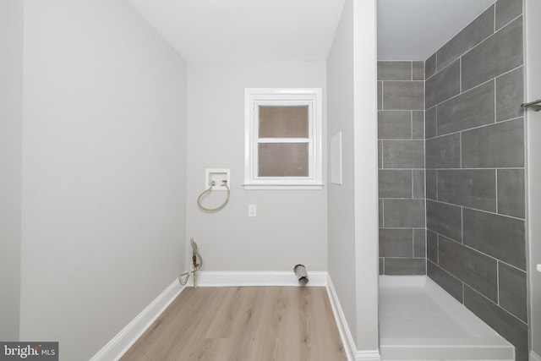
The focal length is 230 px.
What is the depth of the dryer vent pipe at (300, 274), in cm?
239.3
